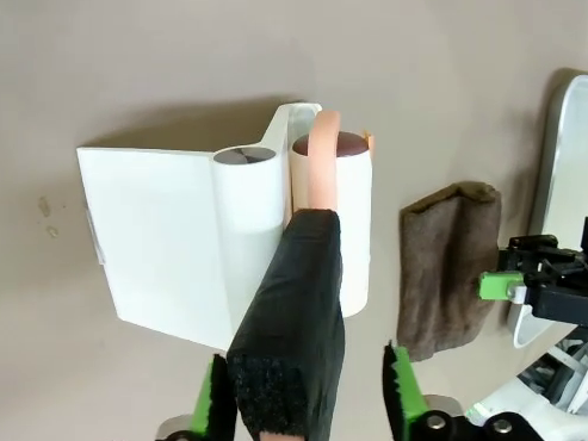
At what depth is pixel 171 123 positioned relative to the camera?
0.717ft

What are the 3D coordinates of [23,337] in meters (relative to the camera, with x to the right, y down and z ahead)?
(-0.157, 0.064, 0.209)

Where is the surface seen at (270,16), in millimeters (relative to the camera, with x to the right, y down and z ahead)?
(-13, -115, 224)

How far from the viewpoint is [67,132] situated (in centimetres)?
19.1

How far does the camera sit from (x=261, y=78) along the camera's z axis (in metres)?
0.236

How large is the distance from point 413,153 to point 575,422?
0.758 metres

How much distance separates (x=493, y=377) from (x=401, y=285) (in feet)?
1.168

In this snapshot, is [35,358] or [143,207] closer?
[143,207]

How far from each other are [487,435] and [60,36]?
22.9 centimetres

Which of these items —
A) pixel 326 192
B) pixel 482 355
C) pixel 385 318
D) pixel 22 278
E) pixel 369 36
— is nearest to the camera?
pixel 326 192

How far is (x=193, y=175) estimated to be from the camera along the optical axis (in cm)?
17.4

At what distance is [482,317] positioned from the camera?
1.276ft

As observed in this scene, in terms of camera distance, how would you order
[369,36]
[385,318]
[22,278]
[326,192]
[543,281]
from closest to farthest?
[326,192]
[22,278]
[369,36]
[543,281]
[385,318]

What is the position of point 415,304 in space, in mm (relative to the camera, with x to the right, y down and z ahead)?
(108, 73, 366)

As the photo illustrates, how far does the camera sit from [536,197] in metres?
0.449

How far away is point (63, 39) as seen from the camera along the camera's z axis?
6.83 inches

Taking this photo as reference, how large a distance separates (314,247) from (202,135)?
0.397 ft

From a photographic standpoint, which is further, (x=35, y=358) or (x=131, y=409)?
(x=131, y=409)

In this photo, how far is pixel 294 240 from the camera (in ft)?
0.471

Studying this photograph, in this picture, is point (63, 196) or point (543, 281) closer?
point (63, 196)

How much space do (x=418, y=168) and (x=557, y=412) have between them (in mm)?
731

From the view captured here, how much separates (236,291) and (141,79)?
0.119 m

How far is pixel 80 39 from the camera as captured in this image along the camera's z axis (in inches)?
7.01
